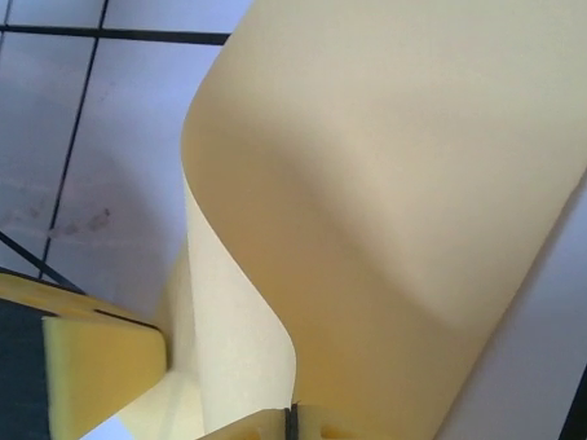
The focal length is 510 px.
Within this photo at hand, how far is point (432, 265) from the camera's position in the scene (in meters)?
0.109

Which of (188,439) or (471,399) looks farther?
(188,439)

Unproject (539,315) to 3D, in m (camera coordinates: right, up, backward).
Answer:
(0.046, -0.018, -0.096)

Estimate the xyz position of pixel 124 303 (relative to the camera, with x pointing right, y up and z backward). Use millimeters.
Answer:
(-59, -29, -176)

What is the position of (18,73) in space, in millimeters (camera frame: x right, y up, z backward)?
(-136, 73, -253)

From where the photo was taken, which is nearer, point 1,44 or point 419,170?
point 419,170

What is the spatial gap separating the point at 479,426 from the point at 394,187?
53mm

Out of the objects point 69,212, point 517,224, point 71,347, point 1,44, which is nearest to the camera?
point 517,224

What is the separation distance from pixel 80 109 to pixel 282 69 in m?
0.109

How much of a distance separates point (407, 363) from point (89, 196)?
0.468ft

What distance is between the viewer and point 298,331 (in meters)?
0.122

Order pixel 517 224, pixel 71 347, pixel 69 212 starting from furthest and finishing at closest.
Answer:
pixel 69 212 > pixel 71 347 > pixel 517 224

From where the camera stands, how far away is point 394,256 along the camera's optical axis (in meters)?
0.114

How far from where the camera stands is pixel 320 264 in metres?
0.124

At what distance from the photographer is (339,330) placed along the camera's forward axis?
0.119m

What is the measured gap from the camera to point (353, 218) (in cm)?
12.1

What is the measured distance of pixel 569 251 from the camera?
9.4 centimetres

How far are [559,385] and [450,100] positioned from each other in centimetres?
6.1

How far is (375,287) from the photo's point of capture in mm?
116

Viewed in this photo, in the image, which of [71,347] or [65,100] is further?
[65,100]

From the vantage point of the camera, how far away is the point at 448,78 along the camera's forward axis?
11.3 centimetres

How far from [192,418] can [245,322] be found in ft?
0.194

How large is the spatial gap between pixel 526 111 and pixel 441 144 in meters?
0.018
